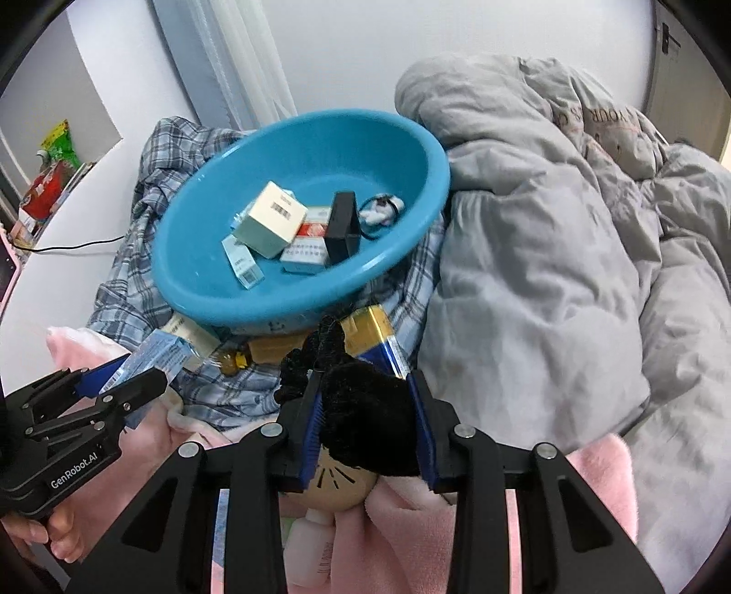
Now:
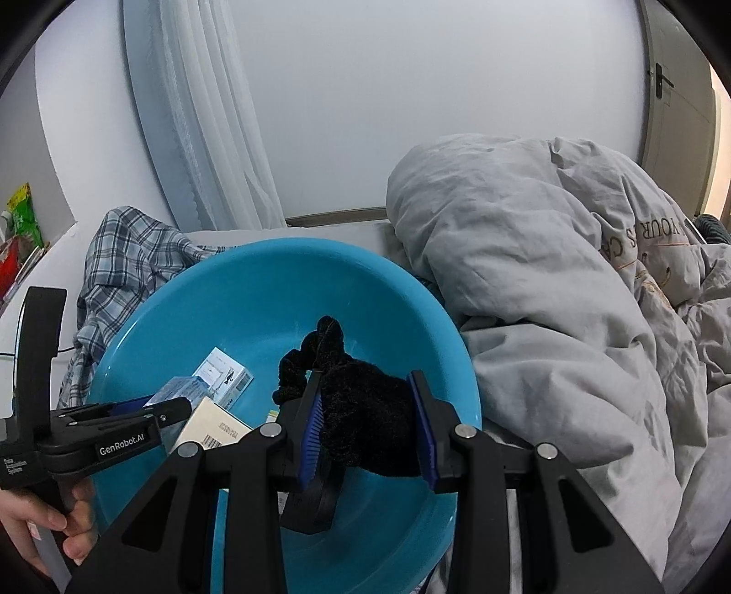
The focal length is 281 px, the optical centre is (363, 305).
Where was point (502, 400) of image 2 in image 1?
[465, 169]
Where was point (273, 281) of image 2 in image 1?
[314, 137]
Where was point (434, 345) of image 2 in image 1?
[421, 142]
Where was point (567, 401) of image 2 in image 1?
[501, 158]
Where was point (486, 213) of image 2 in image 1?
[455, 86]
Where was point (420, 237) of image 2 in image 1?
[416, 108]
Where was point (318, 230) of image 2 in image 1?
hidden
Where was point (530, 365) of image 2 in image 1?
[480, 151]
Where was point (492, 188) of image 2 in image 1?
[461, 74]
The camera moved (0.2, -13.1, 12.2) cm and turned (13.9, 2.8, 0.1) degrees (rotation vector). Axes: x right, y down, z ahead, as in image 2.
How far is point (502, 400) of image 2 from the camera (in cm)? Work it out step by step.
In image 1: (465, 169)
Lens distortion: too large to triangulate
Depth ≈ 15.3 cm
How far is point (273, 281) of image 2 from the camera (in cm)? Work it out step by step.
In image 1: (314, 137)
Lens distortion: too large to triangulate
Depth ≈ 28.7 cm
